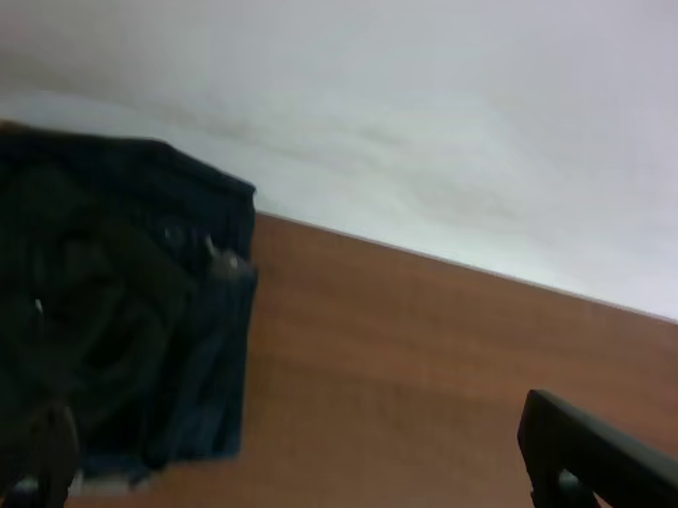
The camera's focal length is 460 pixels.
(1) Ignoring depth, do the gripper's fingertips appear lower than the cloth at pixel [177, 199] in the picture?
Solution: Yes.
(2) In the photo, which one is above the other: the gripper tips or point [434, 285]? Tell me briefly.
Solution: Point [434, 285] appears above the gripper tips in the photo.
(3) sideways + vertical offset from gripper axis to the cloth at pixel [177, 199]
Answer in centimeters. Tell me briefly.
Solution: Shift 11.3 cm to the left and 6.4 cm down.
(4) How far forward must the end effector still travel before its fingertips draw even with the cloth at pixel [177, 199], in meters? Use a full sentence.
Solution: The approach depth from the fingertips to the cloth at pixel [177, 199] is about 0.321 m.
